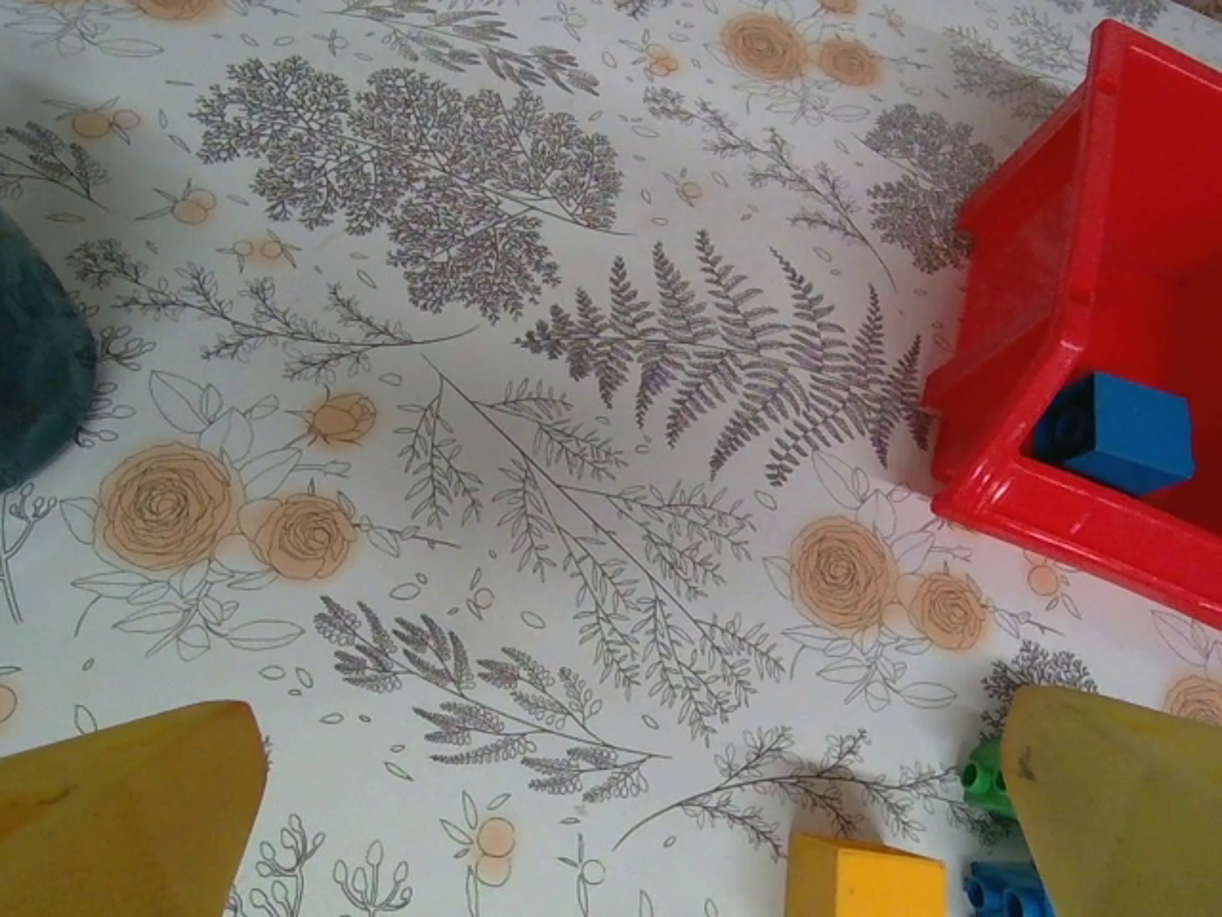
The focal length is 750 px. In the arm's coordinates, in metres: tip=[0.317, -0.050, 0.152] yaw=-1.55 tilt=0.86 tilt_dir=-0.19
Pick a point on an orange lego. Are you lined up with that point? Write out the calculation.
Orange lego: at (842, 877)
Where the gripper would land if lowered straight down: (522, 747)
Gap right in the picture ≈ 0.082 m
Gap up in the picture ≈ -0.034 m
Picture right, in the arm's axes = (cos(yaw), sin(yaw)) = (cos(-1.55), sin(-1.55)) = (0.021, -1.000)
Picture up, in the arm's axes = (-sin(yaw), cos(yaw)) = (1.000, 0.021)
Move = gap right × picture right + gap up × picture up = 0.082 × (0.021, -1.000) + (-0.034) × (1.000, 0.021) = (-0.032, -0.083) m
Goal = tip + move = (0.317, -0.050) + (-0.032, -0.083) = (0.285, -0.133) m
Distance to move = √((-0.032)² + (-0.083)²) = 0.089 m
Lined up (within 0.02 m)? 0.089 ≥ 0.02, so no
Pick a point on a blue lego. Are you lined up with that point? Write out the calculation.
Blue lego: at (1114, 430)
Where the gripper would land if lowered straight down: (522, 747)
Gap right in the picture ≈ 0.198 m
Gap up in the picture ≈ 0.100 m
Picture right, in the arm's axes = (cos(yaw), sin(yaw)) = (cos(-1.55), sin(-1.55)) = (0.021, -1.000)
Picture up, in the arm's axes = (-sin(yaw), cos(yaw)) = (1.000, 0.021)
Move = gap right × picture right + gap up × picture up = 0.198 × (0.021, -1.000) + 0.100 × (1.000, 0.021) = (0.104, -0.196) m
Goal = tip + move = (0.317, -0.050) + (0.104, -0.196) = (0.421, -0.246) m
Distance to move = √(0.104² + (-0.196)²) = 0.222 m
Lined up (within 0.02 m)? 0.222 ≥ 0.02, so no
